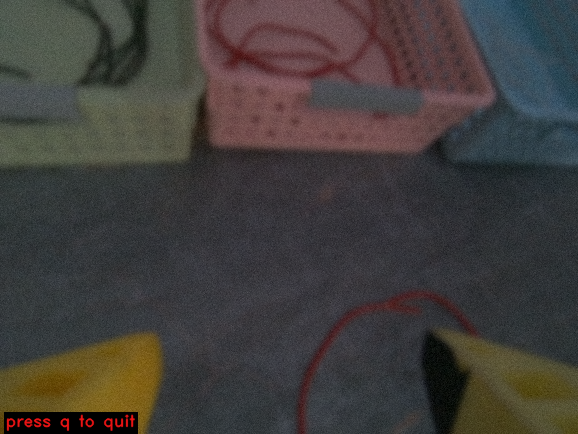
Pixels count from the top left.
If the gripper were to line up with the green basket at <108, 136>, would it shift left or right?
Left.
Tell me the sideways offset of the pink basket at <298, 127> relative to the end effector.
0.6 cm to the right.
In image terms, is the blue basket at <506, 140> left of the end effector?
No.
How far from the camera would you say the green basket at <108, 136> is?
Approx. 21.9 cm.
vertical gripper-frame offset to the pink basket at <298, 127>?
1.9 cm up.
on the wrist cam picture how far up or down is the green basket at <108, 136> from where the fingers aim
2.2 cm up.
